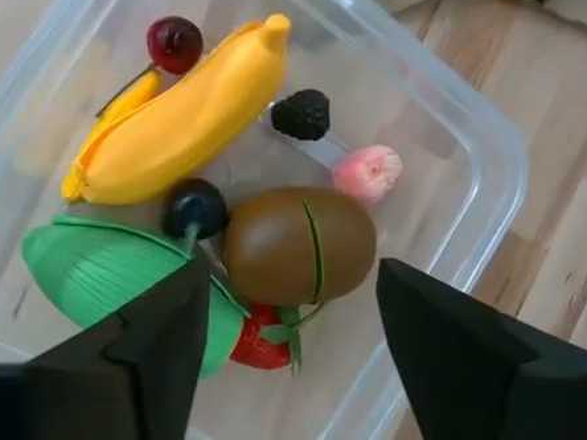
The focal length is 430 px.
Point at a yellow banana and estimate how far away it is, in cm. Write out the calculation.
Pixel: (156, 144)
Endpoints: (85, 198), (286, 47)
Size in the image = √((286 - 85)² + (198 - 47)²) = 251 px
Real size ≈ 9.8 cm
Depth = focal length × real size / size in the image = 430 × 9.8 / 251 = 16.8 cm
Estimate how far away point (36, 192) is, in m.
0.187
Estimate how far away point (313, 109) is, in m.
0.194
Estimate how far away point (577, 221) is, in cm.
25.7
